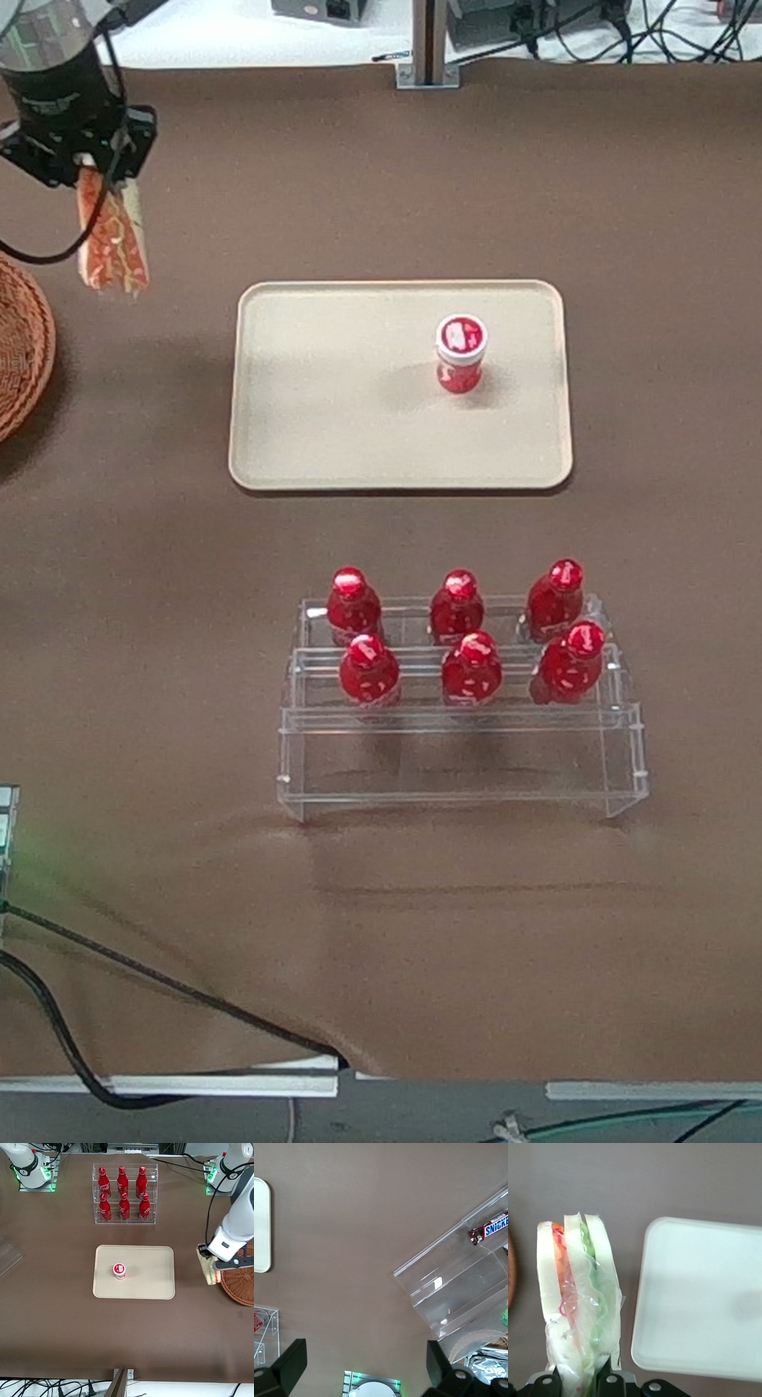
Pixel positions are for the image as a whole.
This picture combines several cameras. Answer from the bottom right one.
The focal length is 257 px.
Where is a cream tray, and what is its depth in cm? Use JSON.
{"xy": [707, 1300], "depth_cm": 44.1}
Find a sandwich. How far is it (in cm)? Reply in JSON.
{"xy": [578, 1294], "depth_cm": 13.9}
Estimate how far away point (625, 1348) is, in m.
0.456
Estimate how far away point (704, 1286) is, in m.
0.437
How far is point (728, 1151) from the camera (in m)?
0.408
